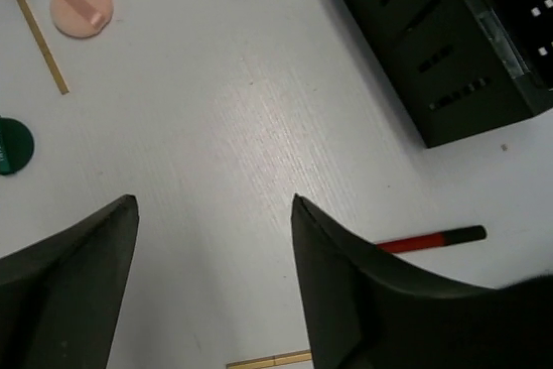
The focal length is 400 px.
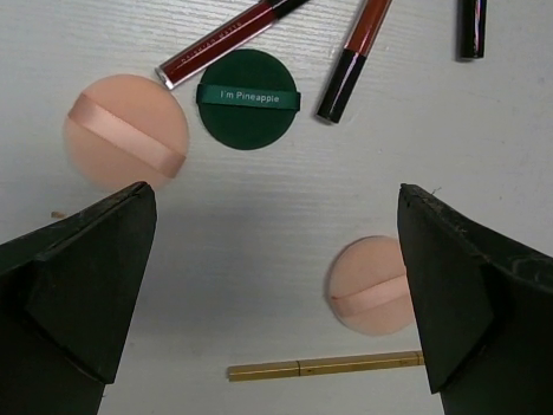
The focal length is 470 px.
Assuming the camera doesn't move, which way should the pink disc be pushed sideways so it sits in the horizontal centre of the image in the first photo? right
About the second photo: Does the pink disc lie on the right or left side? right
